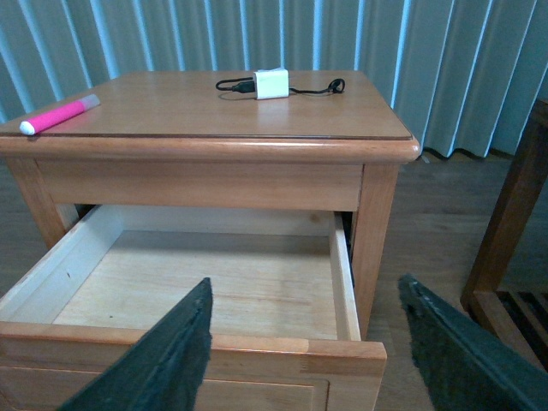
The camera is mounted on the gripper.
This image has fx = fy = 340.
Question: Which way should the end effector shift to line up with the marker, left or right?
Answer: left

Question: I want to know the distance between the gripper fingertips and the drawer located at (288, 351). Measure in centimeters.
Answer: 16.6

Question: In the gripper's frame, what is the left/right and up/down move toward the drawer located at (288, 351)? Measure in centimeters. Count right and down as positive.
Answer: 0.2, 14.2

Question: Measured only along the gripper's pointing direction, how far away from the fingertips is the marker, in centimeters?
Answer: 33.1

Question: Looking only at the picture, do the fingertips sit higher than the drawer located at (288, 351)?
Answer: yes

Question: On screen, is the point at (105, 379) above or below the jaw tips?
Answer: below

